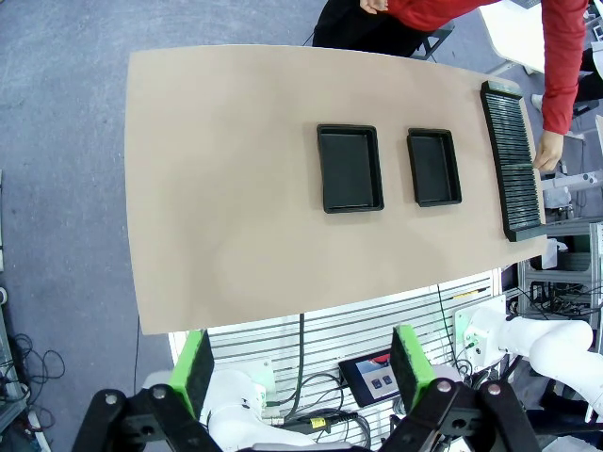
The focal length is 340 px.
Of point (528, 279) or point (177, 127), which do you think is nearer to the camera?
point (177, 127)

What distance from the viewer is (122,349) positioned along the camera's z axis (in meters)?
1.354

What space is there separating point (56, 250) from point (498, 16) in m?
2.125

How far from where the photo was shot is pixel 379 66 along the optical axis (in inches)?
30.34

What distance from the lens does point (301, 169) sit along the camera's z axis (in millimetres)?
703

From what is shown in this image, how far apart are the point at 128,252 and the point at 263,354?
918mm

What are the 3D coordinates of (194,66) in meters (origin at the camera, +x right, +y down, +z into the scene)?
(-0.229, -0.351, 0.642)

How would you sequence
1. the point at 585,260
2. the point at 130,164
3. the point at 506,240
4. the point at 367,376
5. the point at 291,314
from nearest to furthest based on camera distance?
the point at 130,164 → the point at 291,314 → the point at 367,376 → the point at 506,240 → the point at 585,260

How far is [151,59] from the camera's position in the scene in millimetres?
614

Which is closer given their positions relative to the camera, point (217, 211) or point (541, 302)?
point (217, 211)

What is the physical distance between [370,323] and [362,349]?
7.8cm

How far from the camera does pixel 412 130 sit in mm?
753

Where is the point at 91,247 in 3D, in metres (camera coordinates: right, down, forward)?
(-0.948, 0.074, 1.329)

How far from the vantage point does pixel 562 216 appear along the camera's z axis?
2303 millimetres

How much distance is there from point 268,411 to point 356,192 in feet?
1.884

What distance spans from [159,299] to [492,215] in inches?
34.35

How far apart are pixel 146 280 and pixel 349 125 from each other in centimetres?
52.7

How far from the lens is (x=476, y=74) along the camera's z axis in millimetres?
871

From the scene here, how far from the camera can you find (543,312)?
1744 millimetres

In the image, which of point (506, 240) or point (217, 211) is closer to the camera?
point (217, 211)

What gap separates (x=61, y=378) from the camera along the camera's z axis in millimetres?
1249

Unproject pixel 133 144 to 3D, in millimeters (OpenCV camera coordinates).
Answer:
(-335, -172, 604)

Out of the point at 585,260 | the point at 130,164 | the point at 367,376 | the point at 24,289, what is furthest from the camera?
the point at 585,260
